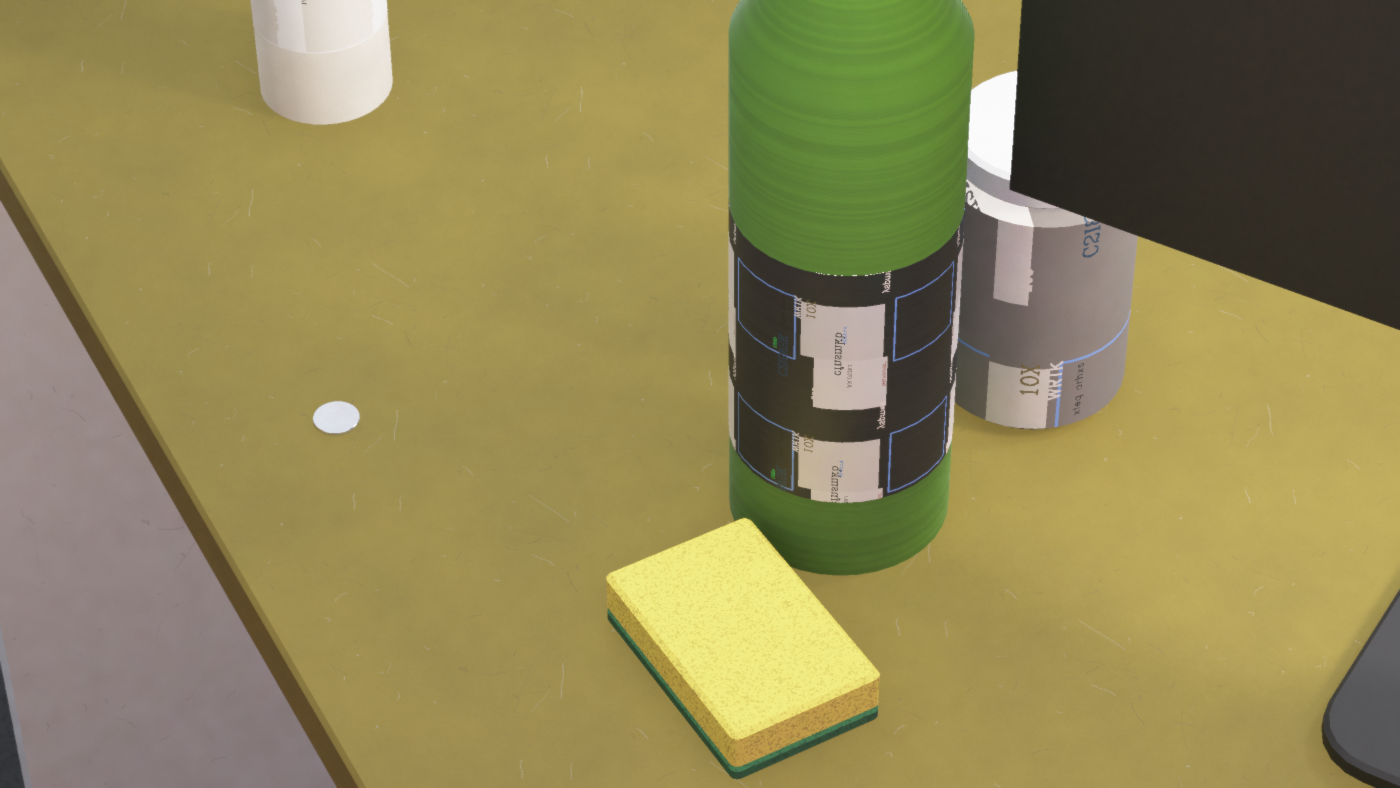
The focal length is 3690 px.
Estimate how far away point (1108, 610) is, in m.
1.431
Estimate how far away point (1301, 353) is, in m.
1.540
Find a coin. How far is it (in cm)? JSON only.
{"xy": [336, 418], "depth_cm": 151.1}
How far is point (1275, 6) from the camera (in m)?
1.272
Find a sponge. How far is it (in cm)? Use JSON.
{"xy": [742, 648], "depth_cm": 138.3}
